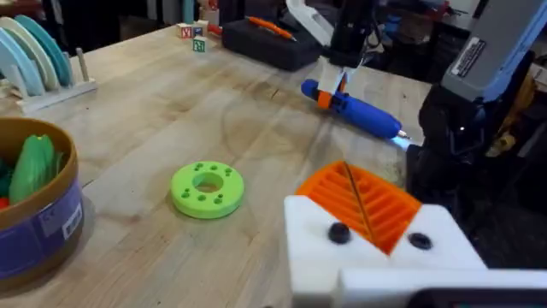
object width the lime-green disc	86 mm
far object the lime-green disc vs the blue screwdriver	the blue screwdriver
